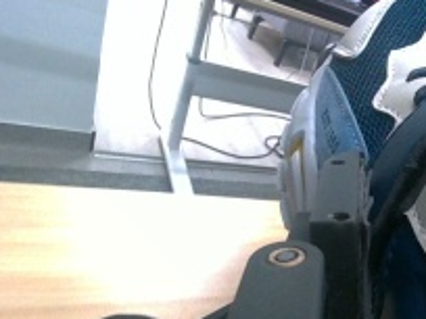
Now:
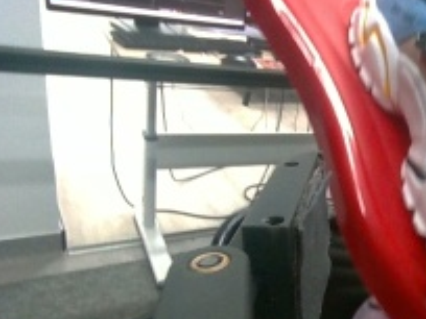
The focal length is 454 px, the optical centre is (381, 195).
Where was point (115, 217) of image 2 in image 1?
[142, 133]
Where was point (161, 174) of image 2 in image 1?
[194, 102]
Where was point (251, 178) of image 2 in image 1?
[274, 129]
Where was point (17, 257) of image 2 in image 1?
[47, 147]
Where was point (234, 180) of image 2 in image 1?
[258, 128]
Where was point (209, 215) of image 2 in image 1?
[230, 153]
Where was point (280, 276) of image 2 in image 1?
on the gripper
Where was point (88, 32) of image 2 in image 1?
out of view
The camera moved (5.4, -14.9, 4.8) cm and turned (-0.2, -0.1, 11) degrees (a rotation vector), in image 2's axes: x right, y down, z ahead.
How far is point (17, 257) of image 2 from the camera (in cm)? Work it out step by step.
In image 1: (47, 147)
Lens distortion: too large to triangulate
Depth: about 144.6 cm
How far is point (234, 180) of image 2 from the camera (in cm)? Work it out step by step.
In image 1: (258, 128)
Lens distortion: small
With the camera's turn undone = (258, 128) rotated by (0.2, 0.1, -11) degrees = (248, 151)
Shift in y = 151 - 180 = -29 px
Pixels from centre = 151 - 195 = -44 px
Depth = (focal length * move down - pixels from centre * move ahead) / shift = (454 * (-14.9) - (-44) * 4.8) / (-29) = (-6764.6 - (-211.2)) / (-29) = -6553.4 / (-29) = 226.0 cm
